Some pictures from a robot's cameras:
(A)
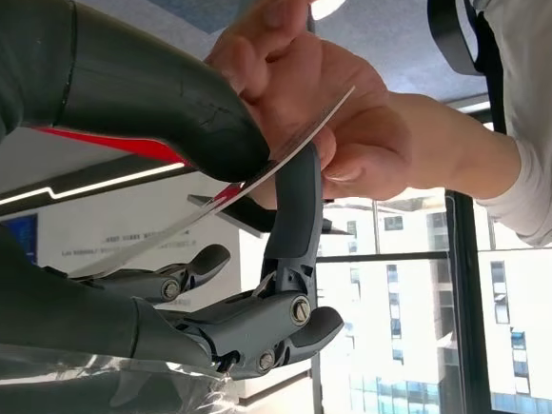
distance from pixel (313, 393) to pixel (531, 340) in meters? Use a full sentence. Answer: The 3D distance between pixel (313, 393) and pixel (531, 340) comes to 1.90 m.
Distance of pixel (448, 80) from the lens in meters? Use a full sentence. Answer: The estimated depth of pixel (448, 80) from the camera is 2.82 m.
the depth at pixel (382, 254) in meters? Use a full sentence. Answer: From where the picture was taken, pixel (382, 254) is about 3.83 m away.
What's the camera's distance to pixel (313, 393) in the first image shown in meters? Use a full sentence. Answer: The depth at pixel (313, 393) in the first image shown is 3.82 m.
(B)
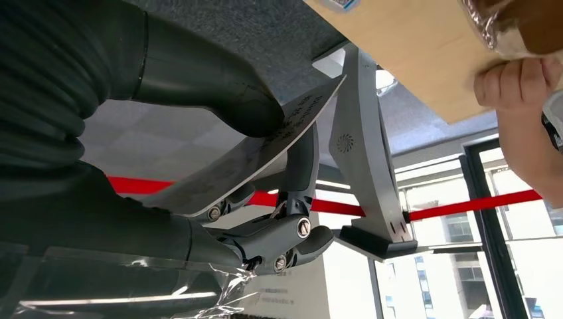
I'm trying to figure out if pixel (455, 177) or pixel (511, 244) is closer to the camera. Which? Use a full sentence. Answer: The nearer to the camera, of pixel (455, 177) and pixel (511, 244), is pixel (511, 244).
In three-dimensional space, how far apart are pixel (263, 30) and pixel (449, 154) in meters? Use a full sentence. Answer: The vector from pixel (263, 30) to pixel (449, 154) has a length of 2.76 m.
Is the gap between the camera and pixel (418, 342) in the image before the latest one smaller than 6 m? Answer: yes
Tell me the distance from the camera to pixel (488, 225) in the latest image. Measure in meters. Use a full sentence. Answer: Along the camera's viewing axis, pixel (488, 225) in the latest image is 2.94 m out.
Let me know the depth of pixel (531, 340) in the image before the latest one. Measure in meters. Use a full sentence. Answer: The depth of pixel (531, 340) in the image before the latest one is 3.00 m.
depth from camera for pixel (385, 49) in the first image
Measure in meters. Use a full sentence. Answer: The depth of pixel (385, 49) in the first image is 2.33 m.
